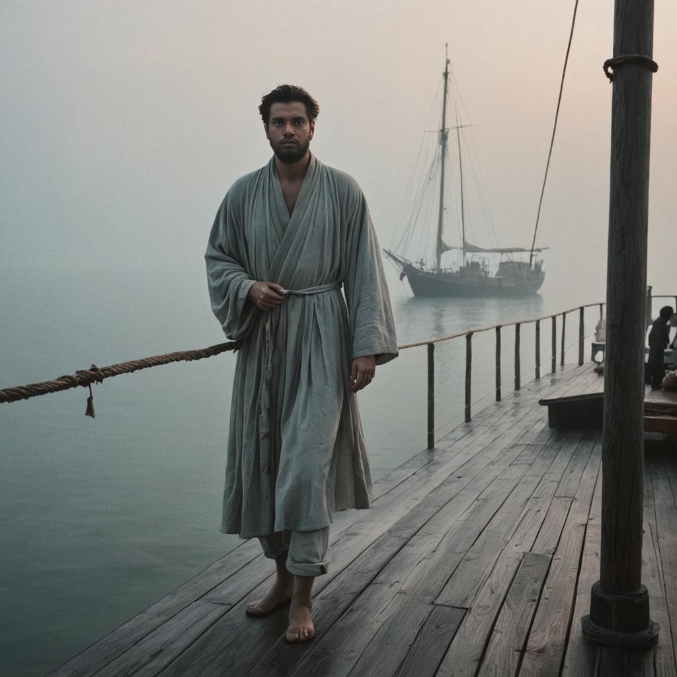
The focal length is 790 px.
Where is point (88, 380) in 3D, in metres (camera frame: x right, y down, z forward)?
(-0.48, 0.08, 1.53)

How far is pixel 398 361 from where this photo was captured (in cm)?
3356

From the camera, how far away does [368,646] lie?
1.76 metres

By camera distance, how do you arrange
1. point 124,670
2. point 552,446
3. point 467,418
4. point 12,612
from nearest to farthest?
point 124,670 → point 552,446 → point 467,418 → point 12,612

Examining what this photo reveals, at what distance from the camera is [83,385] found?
1553mm

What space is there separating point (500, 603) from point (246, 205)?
1194 mm

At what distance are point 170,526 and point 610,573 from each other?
927cm

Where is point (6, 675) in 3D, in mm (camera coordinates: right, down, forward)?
(-2149, 2183, 5102)

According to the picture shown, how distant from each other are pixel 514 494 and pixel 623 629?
1.52 meters

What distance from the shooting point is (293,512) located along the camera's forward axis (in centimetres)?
181

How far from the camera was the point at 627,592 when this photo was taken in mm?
1771

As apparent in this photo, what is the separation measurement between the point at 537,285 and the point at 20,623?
209ft

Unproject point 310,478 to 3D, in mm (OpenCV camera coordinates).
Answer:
(-64, 319, 1795)

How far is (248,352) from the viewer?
1934mm

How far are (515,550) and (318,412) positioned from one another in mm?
1028

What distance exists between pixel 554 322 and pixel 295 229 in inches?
279

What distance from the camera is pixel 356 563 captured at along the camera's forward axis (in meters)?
2.37

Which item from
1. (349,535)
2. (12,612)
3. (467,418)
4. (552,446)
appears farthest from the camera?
(12,612)

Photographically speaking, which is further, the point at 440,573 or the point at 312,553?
the point at 440,573

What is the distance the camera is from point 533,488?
3.39 meters

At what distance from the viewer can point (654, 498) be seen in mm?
3176

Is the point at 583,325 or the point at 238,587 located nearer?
the point at 238,587

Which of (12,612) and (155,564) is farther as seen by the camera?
(155,564)
